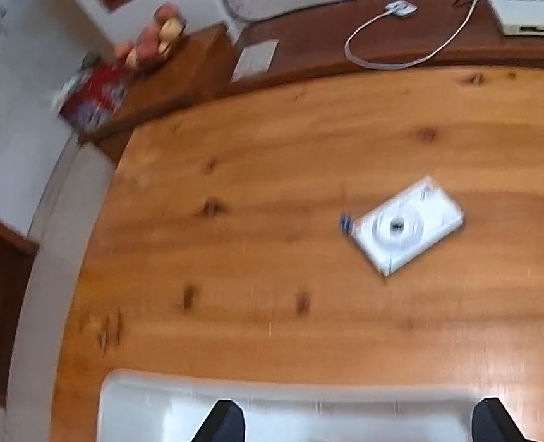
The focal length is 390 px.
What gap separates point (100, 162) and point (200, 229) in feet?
5.901

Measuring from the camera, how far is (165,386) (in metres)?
0.280

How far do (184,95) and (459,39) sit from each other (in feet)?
2.368

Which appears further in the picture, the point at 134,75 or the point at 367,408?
the point at 134,75

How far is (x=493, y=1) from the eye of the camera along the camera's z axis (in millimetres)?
846

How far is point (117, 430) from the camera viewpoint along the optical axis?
288mm

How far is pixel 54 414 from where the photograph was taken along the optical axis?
42.1 cm

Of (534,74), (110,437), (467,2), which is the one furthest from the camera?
(467,2)

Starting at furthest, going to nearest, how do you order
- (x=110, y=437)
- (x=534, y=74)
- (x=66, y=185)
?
(x=66, y=185) → (x=534, y=74) → (x=110, y=437)

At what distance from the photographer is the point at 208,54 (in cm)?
109.3

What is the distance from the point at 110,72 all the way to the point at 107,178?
0.862 meters

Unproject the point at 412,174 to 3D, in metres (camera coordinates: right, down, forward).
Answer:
(0.134, -0.049, 0.365)

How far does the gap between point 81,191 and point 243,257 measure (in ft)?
6.095

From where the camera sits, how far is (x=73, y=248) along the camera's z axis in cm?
171.5

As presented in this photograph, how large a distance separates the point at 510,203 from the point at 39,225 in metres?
2.255

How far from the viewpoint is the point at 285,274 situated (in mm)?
365

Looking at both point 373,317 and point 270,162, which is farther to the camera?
point 270,162

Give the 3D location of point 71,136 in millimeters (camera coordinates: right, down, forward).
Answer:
(-1273, -575, 2188)

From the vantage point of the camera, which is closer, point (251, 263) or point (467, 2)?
point (251, 263)

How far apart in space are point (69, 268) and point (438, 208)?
174.9cm

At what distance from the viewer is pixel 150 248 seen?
1.535 feet

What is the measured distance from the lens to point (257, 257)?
1.276 feet

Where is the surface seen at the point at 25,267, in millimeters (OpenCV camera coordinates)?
(-1380, 163, 1842)
